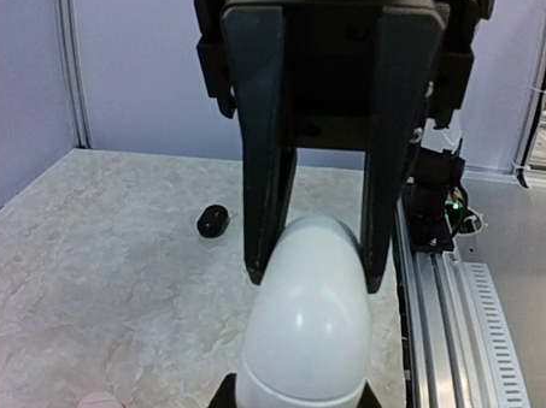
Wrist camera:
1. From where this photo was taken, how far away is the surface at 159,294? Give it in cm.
It's roughly 51.1 cm from the lens.
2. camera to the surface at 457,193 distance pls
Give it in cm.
Approximately 66.7 cm.
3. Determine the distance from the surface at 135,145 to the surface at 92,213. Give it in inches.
It comes to 12.5 in.
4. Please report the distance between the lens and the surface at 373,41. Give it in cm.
Close to 12.1 cm.
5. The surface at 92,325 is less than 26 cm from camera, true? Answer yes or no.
No
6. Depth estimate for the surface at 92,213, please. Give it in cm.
The camera is 66.2 cm from the surface at 92,213.
